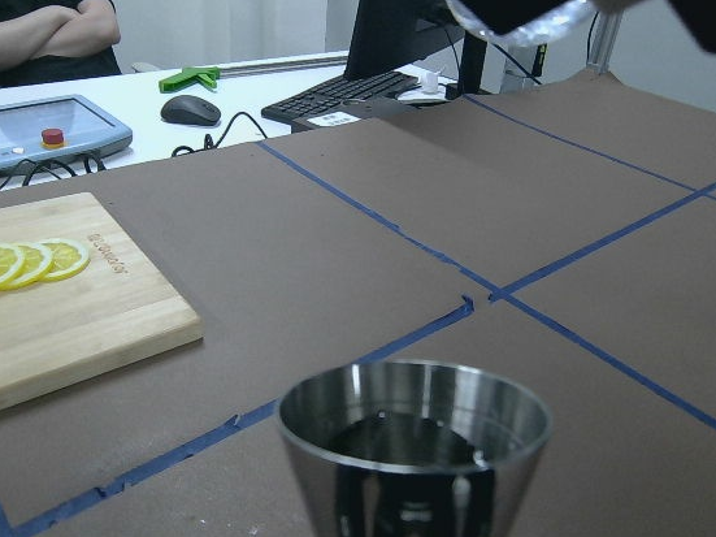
distance from camera to pixel column 325, row 343 (inches) = 17.5
pixel column 463, row 529 range from camera (inches) = 3.6
pixel column 556, row 293 z-depth (inches) = 21.0
line length pixel column 632, row 137 to pixel column 51, row 186 (inches) = 31.4
pixel column 445, row 507 z distance from camera (inches) = 3.5
pixel column 303, row 411 camera range (inches) = 4.7
distance between pixel column 445, row 507 and pixel column 303, row 411 (inches) = 1.5
depth excess of pixel column 632, row 137 over pixel column 51, row 186 (inches) = 12.1
